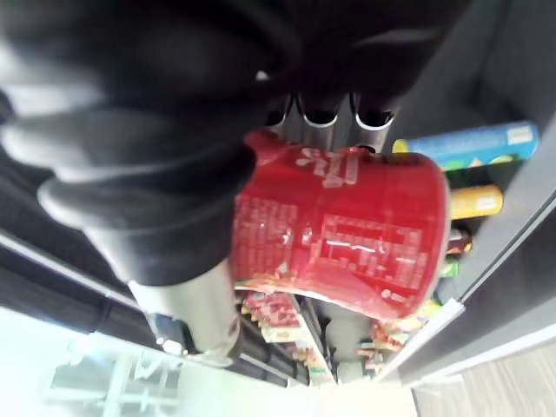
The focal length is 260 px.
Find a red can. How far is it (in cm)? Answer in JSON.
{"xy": [348, 234], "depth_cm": 8.6}
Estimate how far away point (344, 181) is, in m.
0.094
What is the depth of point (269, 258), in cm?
9.3
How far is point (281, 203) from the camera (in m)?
0.091
